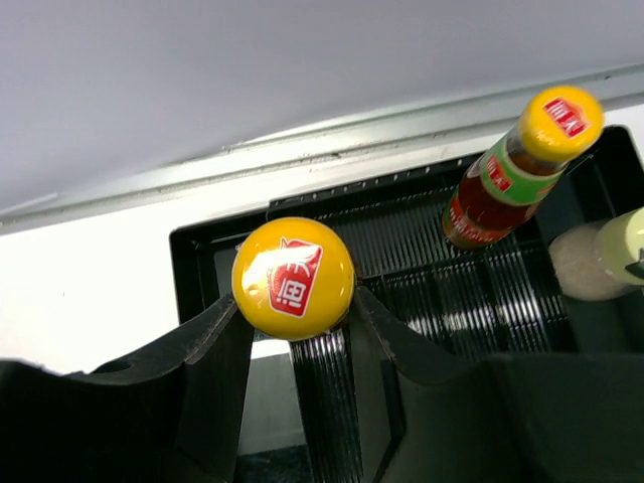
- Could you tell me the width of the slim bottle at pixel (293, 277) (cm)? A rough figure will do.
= 3
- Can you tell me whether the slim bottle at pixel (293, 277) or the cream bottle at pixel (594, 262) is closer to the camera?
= slim bottle
